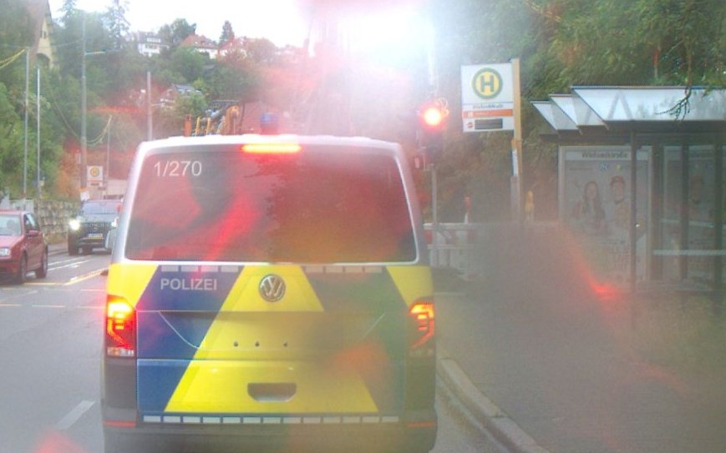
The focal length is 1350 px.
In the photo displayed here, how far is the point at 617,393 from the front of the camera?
11.2m

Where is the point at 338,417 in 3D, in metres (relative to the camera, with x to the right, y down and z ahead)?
(-0.13, 0.94, 7.01)

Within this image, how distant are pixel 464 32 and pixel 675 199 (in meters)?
15.6

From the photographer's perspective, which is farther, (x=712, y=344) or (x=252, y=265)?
(x=712, y=344)

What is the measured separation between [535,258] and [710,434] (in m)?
14.5

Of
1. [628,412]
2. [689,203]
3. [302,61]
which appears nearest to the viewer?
[628,412]

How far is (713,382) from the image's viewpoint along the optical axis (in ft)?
38.5

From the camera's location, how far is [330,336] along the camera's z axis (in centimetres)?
701

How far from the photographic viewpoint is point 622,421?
9.75 m

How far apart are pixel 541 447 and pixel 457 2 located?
2755 cm

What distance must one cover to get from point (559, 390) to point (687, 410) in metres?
1.31

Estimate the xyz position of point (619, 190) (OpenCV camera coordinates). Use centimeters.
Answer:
(360, -48, 1944)

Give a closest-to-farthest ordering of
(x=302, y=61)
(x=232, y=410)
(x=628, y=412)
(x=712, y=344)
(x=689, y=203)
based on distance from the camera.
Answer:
(x=232, y=410) → (x=628, y=412) → (x=712, y=344) → (x=689, y=203) → (x=302, y=61)

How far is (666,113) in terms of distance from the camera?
49.2 feet

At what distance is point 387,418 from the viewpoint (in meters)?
7.06

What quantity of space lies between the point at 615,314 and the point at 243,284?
11609mm

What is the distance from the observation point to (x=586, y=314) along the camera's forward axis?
17947 mm

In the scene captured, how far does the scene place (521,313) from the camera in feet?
60.0

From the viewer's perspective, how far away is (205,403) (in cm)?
692

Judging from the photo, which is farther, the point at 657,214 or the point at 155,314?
the point at 657,214

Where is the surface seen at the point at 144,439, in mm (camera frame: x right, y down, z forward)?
(-1120, 1043, 6865)

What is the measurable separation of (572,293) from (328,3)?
1589 inches

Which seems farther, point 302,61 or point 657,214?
point 302,61
